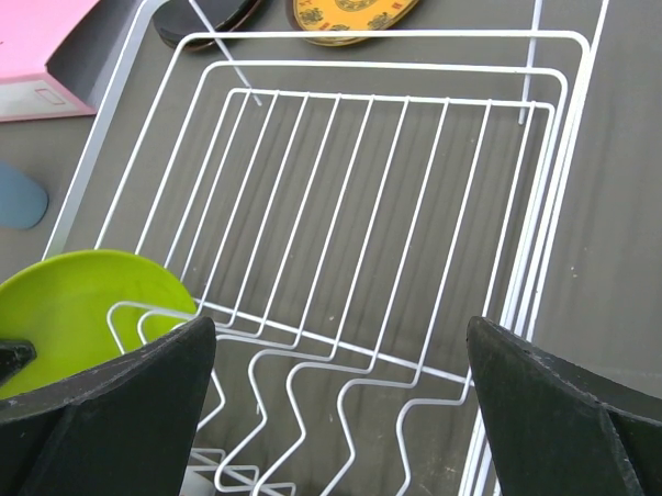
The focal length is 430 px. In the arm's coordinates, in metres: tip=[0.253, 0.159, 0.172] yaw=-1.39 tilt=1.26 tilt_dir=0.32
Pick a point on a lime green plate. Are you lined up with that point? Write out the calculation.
Lime green plate: pixel (57, 302)
Going straight down, the gripper lands at: (435, 375)
Offset right in the picture ≈ -0.216 m
Offset up in the picture ≈ 0.041 m
Picture right, in the arm's axes = (cos(yaw), sin(yaw)) = (cos(-1.39), sin(-1.39)) = (0.180, -0.984)
Picture up, in the arm's axes = (-sin(yaw), cos(yaw)) = (0.984, 0.180)
Move = offset right · picture right + offset up · picture up = -0.216 · (0.180, -0.984) + 0.041 · (0.984, 0.180) = (0.001, 0.220) m
Goal = tip + move = (0.253, 0.159) + (0.001, 0.220) = (0.254, 0.379) m
Length of the move = √(0.001² + 0.220²) = 0.220 m
Lined up (within 0.02 m)? 0.220 ≥ 0.02, so no
